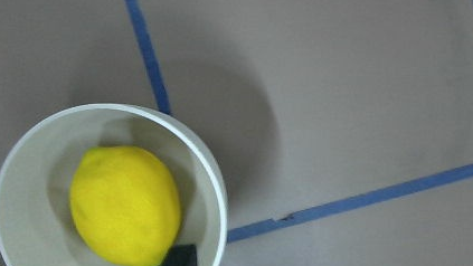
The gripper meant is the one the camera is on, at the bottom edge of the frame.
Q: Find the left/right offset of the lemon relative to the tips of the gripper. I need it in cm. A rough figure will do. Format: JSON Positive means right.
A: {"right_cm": -14}
